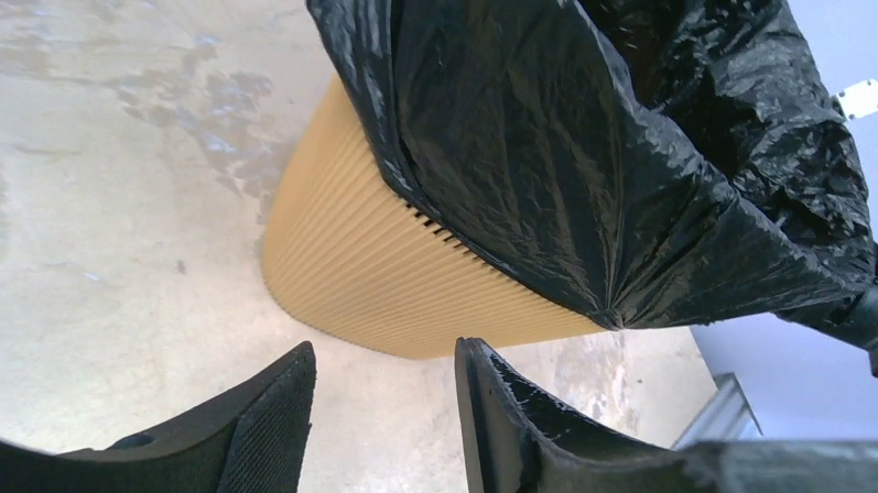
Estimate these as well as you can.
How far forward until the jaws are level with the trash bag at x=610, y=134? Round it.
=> 4 centimeters
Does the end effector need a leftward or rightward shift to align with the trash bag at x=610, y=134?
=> right
